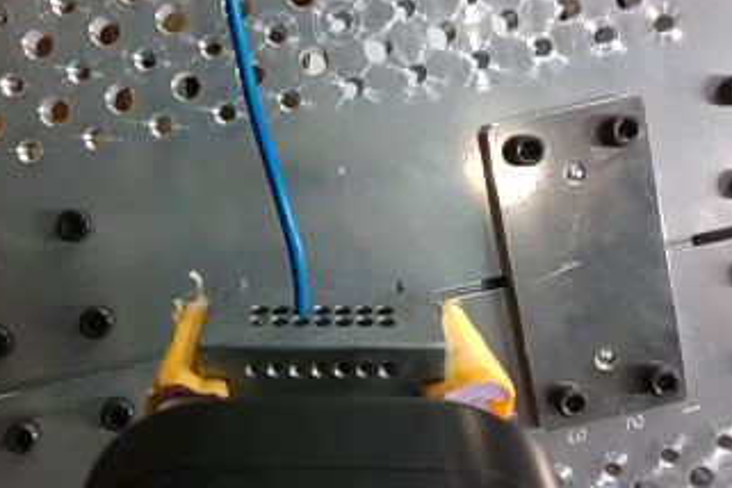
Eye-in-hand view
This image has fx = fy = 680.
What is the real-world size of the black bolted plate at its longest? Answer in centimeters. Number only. 10.1
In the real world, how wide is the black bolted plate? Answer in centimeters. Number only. 5.1
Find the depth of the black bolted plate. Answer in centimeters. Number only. 21.9
